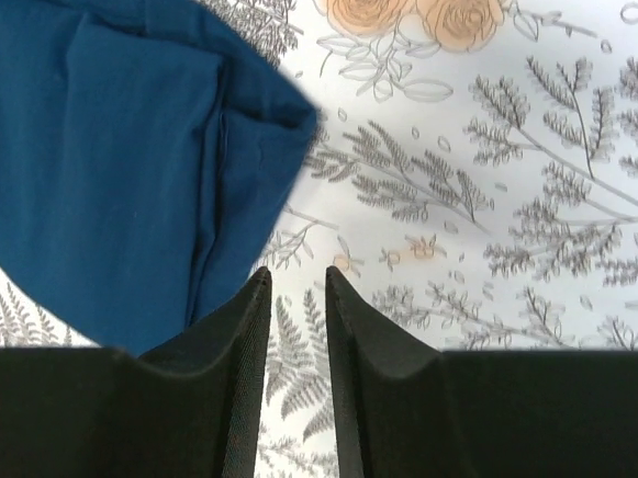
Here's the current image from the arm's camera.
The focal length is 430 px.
hand lined up w/ the blue cloth at (x=129, y=146) to within 4 cm? (yes/no) no
If you want to line up with the floral cloth at (x=474, y=184), is it a left or a right move? Use a full sentence. With the gripper as reference, the floral cloth at (x=474, y=184) sits to the right.
How far off is the floral cloth at (x=474, y=184) from whoever took this picture (cm)? Round it. Use a full sentence. The floral cloth at (x=474, y=184) sits 18 cm from the camera.
How far ahead, along the approach direction, is the blue cloth at (x=129, y=146) from the gripper fingers (cm)? Round it. Use a full sentence. The axial distance from the jaws to the blue cloth at (x=129, y=146) is 9 cm.
